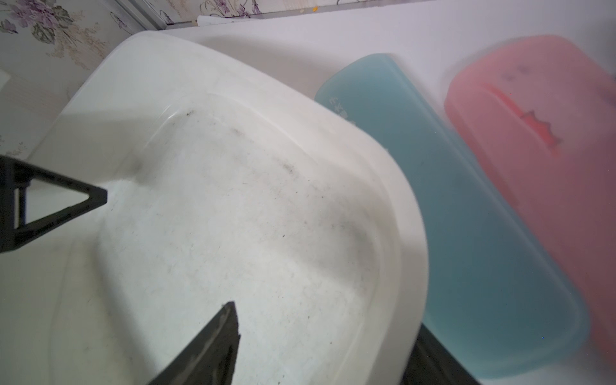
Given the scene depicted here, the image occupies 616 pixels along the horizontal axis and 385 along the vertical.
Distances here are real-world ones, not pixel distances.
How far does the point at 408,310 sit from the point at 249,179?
0.158 metres

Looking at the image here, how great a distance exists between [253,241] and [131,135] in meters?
0.197

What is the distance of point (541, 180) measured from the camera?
0.123m

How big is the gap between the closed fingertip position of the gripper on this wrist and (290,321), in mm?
73

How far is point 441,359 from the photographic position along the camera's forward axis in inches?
2.59

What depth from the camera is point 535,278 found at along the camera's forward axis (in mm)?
113

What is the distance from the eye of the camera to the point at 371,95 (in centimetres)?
17.9

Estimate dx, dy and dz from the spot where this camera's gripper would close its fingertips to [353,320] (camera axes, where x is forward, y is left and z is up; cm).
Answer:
(4.8, -2.5, -2.9)

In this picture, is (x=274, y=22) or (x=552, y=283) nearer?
(x=552, y=283)

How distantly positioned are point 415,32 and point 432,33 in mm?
14

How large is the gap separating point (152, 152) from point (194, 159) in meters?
0.070

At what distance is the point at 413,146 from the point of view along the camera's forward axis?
6.06 inches

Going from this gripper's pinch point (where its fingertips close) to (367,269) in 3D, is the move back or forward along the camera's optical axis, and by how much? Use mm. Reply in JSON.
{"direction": "forward", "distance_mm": 54}

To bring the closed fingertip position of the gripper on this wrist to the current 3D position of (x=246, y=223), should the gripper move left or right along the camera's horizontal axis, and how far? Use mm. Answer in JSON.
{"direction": "left", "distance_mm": 58}

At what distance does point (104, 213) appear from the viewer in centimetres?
24.9

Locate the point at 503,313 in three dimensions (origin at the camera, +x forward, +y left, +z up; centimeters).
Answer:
(11.5, -10.4, -6.1)

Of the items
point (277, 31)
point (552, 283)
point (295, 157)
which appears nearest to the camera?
point (552, 283)

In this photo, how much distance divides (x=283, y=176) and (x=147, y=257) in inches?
6.32

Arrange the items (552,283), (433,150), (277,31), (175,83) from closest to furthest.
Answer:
(552,283), (433,150), (175,83), (277,31)

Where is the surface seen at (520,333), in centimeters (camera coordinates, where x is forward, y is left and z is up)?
(11.1, -11.0, -6.8)

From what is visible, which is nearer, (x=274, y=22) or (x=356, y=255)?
(x=356, y=255)

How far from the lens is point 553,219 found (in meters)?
0.117

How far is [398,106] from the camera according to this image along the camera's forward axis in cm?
16.7

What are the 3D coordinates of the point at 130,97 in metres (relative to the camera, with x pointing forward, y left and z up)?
(0.228, 0.189, 0.093)

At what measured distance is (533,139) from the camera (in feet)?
0.427

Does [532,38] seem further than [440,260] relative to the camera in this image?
Yes

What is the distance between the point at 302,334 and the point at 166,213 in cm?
17.2
